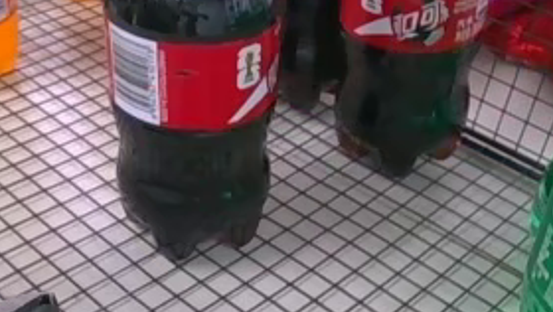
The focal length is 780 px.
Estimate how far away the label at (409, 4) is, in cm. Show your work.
Physical span ≈ 5.9 cm
Edges: (341, 1), (485, 9)
Span in the image = sqrt((485 - 341)^2 + (9 - 1)^2) = 144 px
Distance = focal length * physical span / span in the image = 780 * 5.9 / 144 = 32.0 cm
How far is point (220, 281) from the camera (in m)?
0.315
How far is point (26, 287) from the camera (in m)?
0.306
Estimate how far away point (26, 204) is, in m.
0.345
